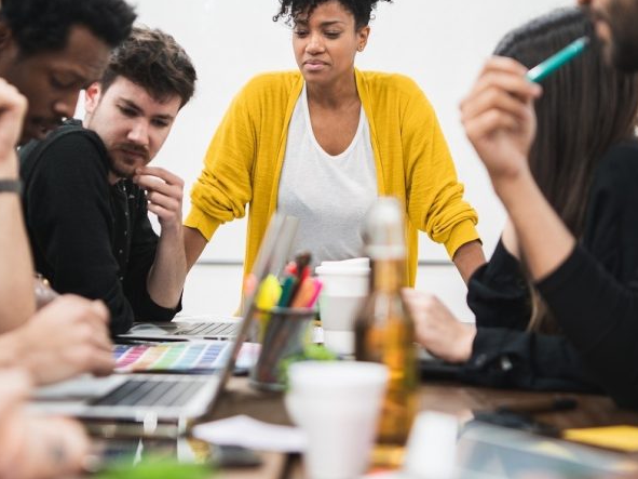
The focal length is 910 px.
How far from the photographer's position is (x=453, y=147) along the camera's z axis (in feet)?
12.4

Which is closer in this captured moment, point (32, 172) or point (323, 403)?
point (323, 403)

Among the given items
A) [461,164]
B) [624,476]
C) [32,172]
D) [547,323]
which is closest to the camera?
[624,476]

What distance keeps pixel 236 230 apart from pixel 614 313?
9.14 ft

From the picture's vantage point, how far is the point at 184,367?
138cm

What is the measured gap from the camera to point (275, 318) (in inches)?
47.6

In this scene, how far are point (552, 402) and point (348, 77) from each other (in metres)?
1.83

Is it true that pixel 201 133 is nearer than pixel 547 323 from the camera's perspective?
No

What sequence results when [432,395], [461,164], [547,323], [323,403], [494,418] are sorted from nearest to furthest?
1. [323,403]
2. [494,418]
3. [432,395]
4. [547,323]
5. [461,164]

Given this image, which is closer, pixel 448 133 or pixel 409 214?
pixel 409 214

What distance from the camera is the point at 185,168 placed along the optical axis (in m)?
3.89

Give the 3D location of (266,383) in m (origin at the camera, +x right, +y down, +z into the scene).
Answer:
(-0.07, 0.20, 1.26)

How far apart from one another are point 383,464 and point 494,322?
0.83m

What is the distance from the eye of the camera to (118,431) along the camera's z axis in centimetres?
97

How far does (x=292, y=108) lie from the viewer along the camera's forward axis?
2841mm

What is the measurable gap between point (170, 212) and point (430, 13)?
1.87 m

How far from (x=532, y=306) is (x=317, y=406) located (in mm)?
954

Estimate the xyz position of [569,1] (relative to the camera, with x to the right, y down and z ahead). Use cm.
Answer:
(103, -98, 375)

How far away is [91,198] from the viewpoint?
194 centimetres

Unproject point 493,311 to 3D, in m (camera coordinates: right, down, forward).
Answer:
(0.31, 0.13, 1.65)

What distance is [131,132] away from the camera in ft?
7.77

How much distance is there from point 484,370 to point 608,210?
0.34m

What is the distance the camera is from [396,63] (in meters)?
3.82
